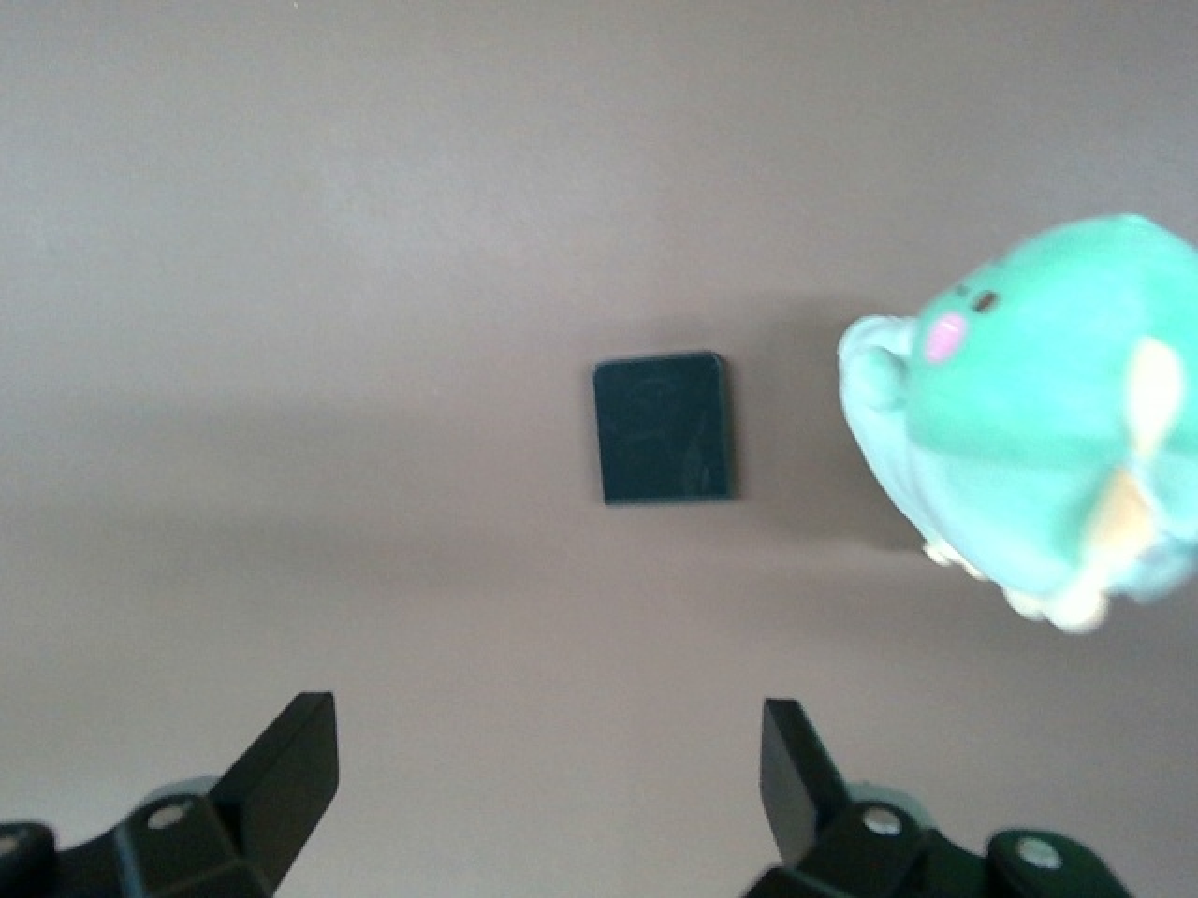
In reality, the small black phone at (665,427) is 7.5 cm wide.
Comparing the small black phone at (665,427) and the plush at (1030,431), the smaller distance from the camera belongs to the plush.
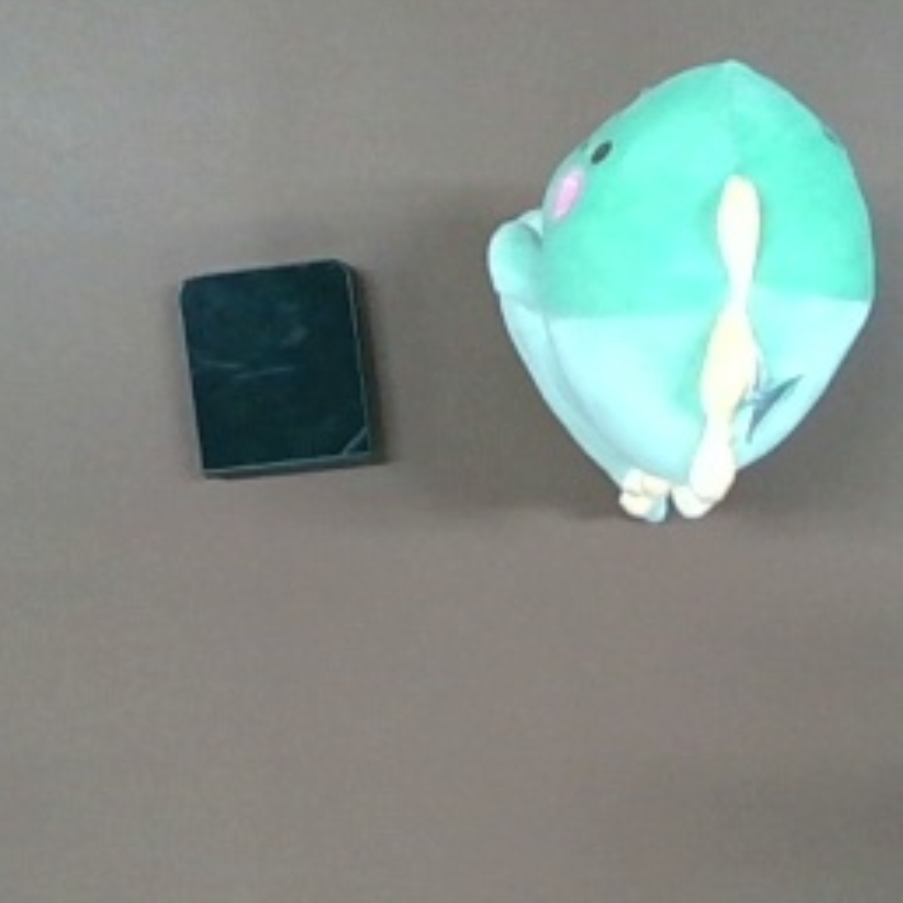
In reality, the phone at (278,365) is 7.6 cm wide.
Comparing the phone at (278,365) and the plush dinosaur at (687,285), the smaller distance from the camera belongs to the plush dinosaur.
